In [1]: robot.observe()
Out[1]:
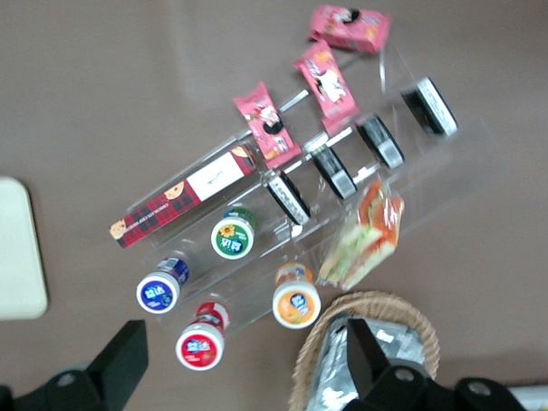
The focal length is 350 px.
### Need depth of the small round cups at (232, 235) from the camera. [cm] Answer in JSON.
{"answer_cm": 45.3}

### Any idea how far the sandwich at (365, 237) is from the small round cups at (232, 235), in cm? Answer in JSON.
{"answer_cm": 17.2}

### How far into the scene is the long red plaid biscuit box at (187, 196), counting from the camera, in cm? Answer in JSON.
{"answer_cm": 50.5}

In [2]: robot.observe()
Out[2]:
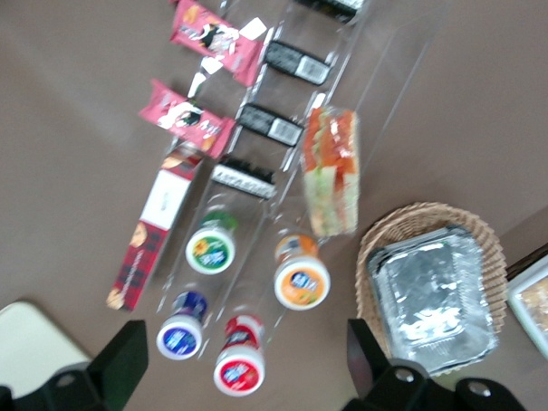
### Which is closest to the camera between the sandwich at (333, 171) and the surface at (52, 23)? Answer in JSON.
{"answer": "sandwich at (333, 171)"}

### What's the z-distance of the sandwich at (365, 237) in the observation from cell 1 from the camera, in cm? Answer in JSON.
{"answer_cm": 36.9}

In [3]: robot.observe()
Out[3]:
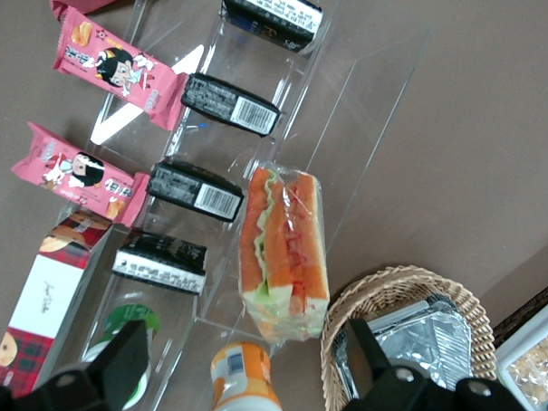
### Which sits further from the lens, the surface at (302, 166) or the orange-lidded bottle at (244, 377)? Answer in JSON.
{"answer": "surface at (302, 166)"}

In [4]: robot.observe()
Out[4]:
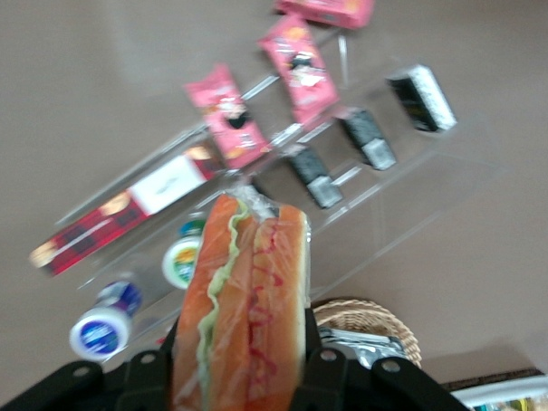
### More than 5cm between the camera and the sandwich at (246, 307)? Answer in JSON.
{"answer": true}

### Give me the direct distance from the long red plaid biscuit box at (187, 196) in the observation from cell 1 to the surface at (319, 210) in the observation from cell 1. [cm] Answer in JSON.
{"answer_cm": 22.6}

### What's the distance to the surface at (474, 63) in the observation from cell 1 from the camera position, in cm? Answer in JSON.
{"answer_cm": 56.6}

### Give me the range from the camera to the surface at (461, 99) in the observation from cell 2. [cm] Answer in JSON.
{"answer_cm": 52.5}

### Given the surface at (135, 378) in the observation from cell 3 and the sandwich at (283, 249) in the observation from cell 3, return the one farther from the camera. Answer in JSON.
{"answer": "sandwich at (283, 249) in the observation from cell 3"}

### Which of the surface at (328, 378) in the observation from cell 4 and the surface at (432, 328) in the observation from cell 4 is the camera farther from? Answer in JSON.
{"answer": "surface at (432, 328) in the observation from cell 4"}

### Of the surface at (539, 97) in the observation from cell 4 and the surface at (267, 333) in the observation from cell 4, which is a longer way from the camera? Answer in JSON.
{"answer": "surface at (539, 97) in the observation from cell 4"}

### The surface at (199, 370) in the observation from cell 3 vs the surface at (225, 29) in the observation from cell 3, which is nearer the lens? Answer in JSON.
{"answer": "surface at (225, 29) in the observation from cell 3"}

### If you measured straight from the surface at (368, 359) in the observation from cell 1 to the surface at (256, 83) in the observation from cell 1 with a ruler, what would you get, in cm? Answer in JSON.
{"answer_cm": 53.9}

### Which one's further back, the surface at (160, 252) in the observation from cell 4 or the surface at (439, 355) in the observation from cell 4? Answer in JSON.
{"answer": "surface at (439, 355) in the observation from cell 4"}

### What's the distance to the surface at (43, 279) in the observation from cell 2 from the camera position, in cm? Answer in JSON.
{"answer_cm": 60.5}

